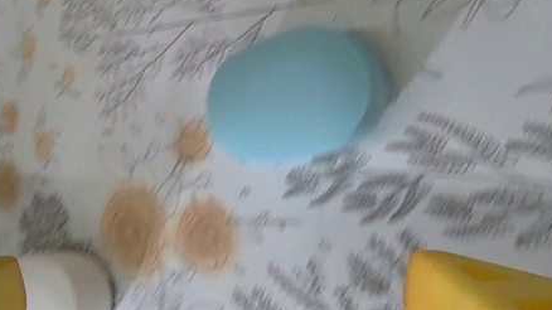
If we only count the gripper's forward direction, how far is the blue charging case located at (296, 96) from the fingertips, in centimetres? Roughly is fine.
7 cm from the fingertips.
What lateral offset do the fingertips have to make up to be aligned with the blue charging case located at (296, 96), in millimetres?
26 mm right.
